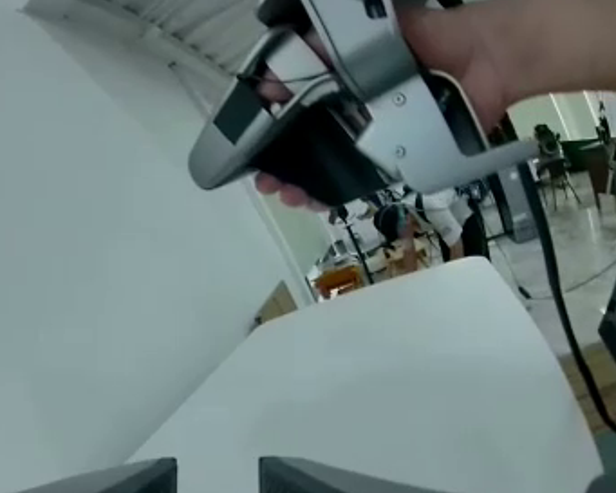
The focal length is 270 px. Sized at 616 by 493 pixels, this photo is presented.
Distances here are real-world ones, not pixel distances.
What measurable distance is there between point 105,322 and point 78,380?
15.4cm

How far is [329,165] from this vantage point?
0.186 meters

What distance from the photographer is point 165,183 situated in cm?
96.8

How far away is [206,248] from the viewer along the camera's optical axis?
3.372 feet

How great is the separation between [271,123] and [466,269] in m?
0.568

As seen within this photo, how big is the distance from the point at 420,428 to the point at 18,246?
74.7cm

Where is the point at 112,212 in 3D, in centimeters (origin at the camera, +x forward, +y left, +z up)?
(65.7, 53.6, 12.8)

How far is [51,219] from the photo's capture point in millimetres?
465

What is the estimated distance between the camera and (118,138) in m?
0.832

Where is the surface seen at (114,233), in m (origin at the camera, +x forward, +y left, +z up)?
(0.630, 0.515, 0.062)

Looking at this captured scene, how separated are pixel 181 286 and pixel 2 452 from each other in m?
0.655

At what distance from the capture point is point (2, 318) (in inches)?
10.83

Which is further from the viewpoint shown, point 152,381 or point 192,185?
point 192,185

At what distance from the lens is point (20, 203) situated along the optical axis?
1.326ft

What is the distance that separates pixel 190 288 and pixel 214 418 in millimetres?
523

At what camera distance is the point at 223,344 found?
844mm

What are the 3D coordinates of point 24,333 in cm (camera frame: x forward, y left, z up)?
(30.2, 50.9, -13.0)

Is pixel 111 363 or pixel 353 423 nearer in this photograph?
pixel 353 423

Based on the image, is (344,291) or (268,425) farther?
(344,291)

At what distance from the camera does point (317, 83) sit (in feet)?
0.437

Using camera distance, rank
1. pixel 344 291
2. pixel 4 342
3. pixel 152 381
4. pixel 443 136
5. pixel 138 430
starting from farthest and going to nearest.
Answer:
pixel 344 291
pixel 152 381
pixel 138 430
pixel 4 342
pixel 443 136

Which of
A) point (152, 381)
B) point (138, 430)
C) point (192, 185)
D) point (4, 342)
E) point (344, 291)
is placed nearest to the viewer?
point (4, 342)

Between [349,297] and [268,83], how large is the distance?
626 millimetres
